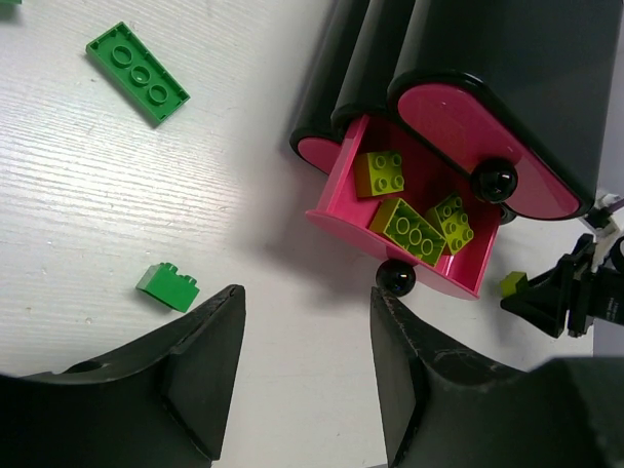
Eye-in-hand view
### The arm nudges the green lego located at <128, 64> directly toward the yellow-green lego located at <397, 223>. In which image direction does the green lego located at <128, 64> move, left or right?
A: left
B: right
B

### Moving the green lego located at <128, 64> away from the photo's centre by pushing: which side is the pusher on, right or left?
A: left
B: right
B

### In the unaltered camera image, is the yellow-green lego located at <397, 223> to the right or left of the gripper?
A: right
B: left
A

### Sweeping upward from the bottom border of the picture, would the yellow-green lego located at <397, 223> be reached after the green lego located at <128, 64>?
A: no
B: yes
A

